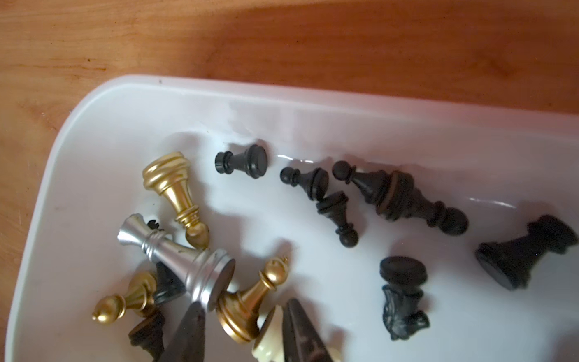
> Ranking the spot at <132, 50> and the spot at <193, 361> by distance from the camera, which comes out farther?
That's the spot at <132, 50>.
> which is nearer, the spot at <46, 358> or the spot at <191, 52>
I'd say the spot at <46, 358>.
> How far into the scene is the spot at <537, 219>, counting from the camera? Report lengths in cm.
Depth: 12.5 cm.
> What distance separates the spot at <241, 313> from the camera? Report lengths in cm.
Approximately 13.7 cm.
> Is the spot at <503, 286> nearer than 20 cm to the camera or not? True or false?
True.
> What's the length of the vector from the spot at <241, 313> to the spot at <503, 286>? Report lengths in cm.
Best guess: 10.7 cm.
